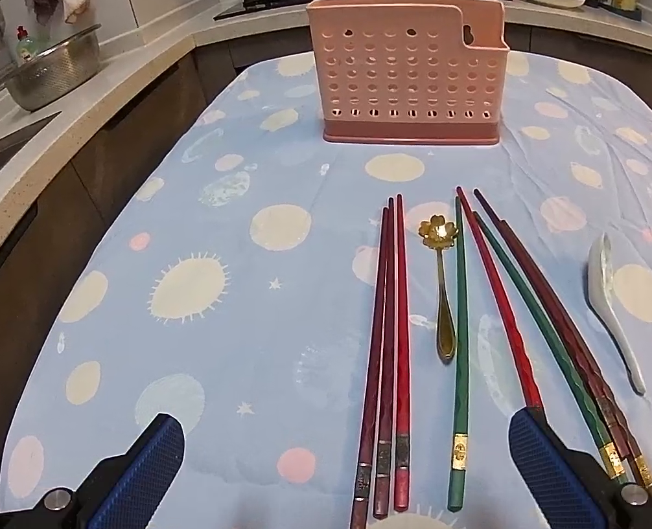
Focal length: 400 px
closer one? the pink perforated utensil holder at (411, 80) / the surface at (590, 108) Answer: The pink perforated utensil holder at (411, 80) is nearer the lens.
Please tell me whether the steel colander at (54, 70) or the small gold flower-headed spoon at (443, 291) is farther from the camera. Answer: The steel colander is further.
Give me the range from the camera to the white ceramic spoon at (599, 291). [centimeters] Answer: It's roughly 22.4 cm from the lens.
